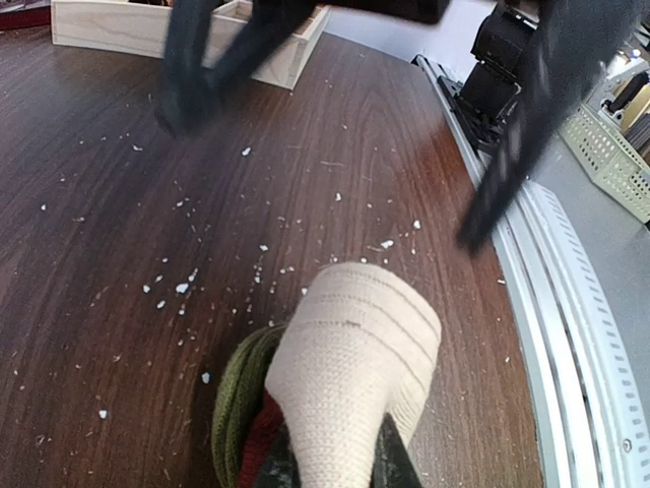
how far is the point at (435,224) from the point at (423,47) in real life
About 47.7 cm.
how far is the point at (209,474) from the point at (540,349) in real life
About 19.1 cm.
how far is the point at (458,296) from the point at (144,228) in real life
About 16.9 cm.
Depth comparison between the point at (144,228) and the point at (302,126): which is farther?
The point at (302,126).
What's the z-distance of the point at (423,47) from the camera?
About 52.6 cm.
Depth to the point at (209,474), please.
About 9.4 cm.
